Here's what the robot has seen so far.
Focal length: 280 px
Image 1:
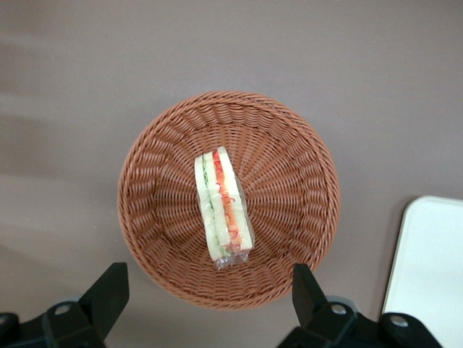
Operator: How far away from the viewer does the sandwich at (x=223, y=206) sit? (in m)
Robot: 0.323m
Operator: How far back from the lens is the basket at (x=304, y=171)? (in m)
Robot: 0.396m
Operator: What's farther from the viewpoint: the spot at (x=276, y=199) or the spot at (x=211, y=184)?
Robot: the spot at (x=276, y=199)
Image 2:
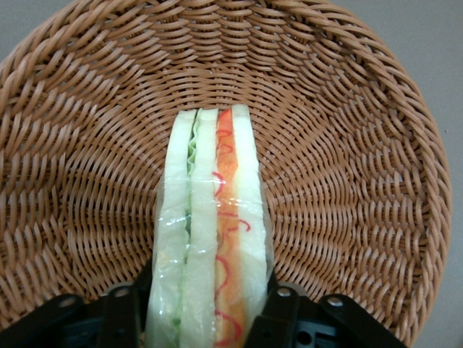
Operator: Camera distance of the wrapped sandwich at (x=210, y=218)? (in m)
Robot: 0.121m
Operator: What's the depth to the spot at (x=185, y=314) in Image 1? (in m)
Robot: 0.441m
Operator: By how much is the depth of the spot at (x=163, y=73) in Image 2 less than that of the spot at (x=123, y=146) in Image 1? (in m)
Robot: 0.219m
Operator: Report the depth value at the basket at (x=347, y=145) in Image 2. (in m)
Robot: 0.206m
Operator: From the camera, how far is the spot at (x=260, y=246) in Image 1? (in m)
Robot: 0.416m
